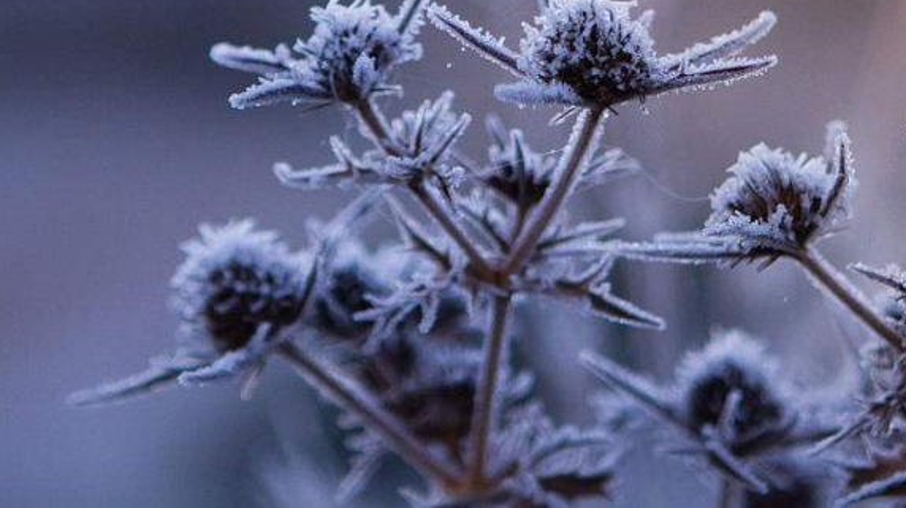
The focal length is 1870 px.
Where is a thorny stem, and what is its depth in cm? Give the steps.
Location: (488, 390)
Opposite edges: (472, 486), (502, 295)
Size in pixels = sqrt((502 - 472)^2 + (486 - 295)^2) = 193 px
Actual size: about 2.5 cm
Distance from the camera = focal length * actual size / size in pixels = 1870 * 2.5 / 193 = 24.2 cm
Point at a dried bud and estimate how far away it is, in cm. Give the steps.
Location: (334, 53)
Opposite edges: (230, 97), (423, 19)
Size in pixels = sqrt((423 - 230)^2 + (97 - 19)^2) = 208 px
Actual size: about 2.4 cm
Distance from the camera = focal length * actual size / size in pixels = 1870 * 2.4 / 208 = 21.6 cm
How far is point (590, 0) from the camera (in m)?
0.22
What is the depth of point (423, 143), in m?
0.22
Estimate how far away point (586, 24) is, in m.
0.21
